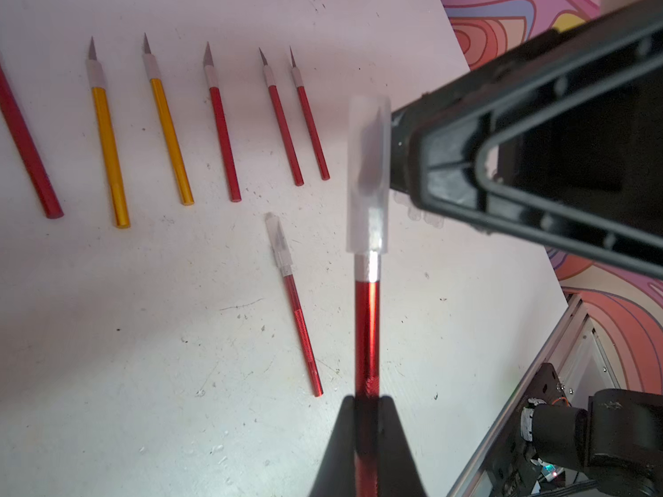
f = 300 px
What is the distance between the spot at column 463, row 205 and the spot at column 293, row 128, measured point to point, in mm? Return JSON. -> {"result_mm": 265}
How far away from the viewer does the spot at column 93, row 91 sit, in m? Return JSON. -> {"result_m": 0.221}
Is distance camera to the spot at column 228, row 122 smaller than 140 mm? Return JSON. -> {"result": false}
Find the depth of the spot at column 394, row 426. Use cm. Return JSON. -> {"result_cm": 7.8}
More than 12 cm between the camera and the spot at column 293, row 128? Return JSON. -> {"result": true}
